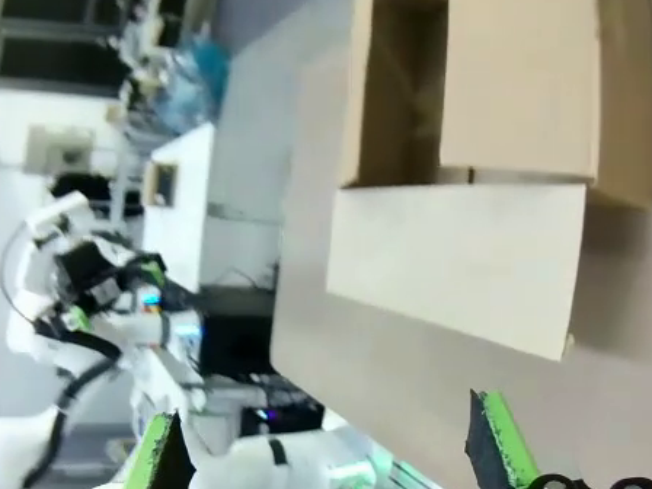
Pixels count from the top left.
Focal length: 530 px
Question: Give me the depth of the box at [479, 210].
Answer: 42.2 cm

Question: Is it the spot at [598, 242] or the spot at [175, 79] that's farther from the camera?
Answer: the spot at [175, 79]

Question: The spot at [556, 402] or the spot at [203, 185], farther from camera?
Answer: the spot at [203, 185]

